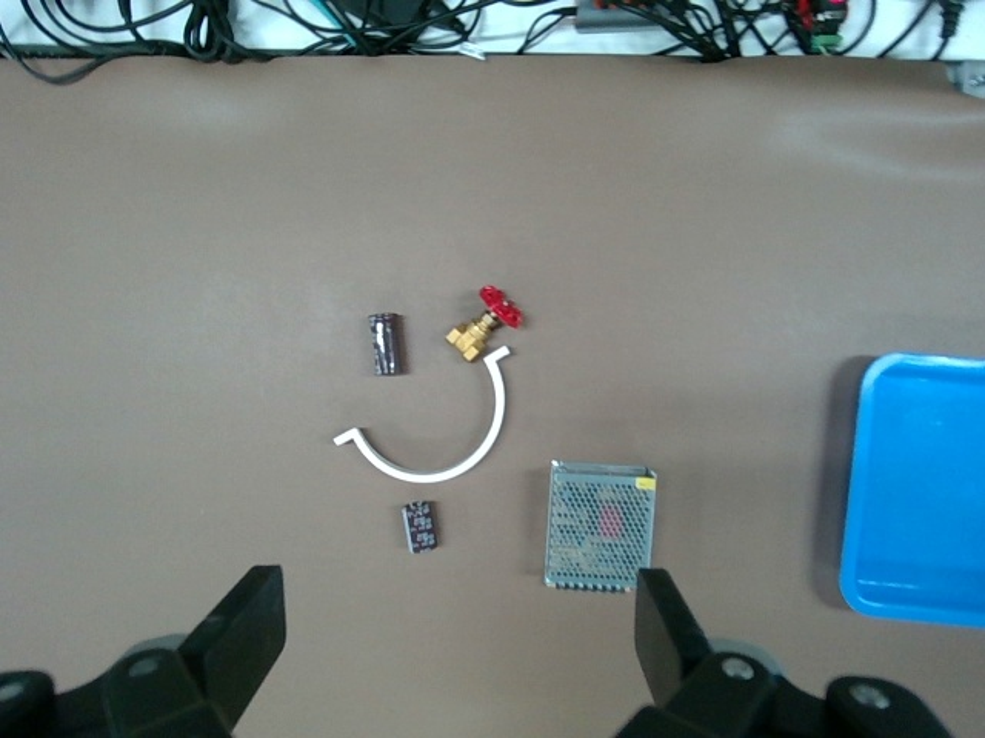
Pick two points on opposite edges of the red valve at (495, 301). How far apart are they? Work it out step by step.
Real size ~ 5.1 cm
Opposite edges: (482, 288), (519, 325)
Size in pixels = sqrt((519 - 482)**2 + (325 - 288)**2) = 52 px
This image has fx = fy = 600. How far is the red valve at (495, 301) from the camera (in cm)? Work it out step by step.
Depth = focal length * real size / size in pixels = 600 * 5.1 / 52 = 58.8 cm
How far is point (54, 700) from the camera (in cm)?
10.5
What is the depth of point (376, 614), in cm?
62.5
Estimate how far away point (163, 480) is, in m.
0.626
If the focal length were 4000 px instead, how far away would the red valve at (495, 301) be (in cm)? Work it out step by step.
Depth = focal length * real size / size in pixels = 4000 * 5.1 / 52 = 392.3 cm
